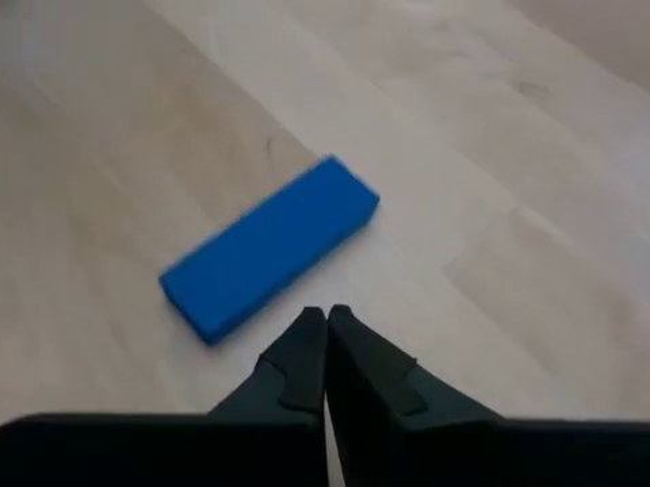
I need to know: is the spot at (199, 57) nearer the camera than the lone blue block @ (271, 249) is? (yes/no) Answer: no
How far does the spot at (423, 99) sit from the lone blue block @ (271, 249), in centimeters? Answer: 10.3 centimeters
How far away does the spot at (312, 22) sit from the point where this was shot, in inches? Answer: 8.1 inches
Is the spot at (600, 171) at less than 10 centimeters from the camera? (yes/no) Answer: no
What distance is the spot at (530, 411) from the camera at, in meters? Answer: 0.136 meters
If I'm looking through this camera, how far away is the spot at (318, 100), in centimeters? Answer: 18.4 centimeters
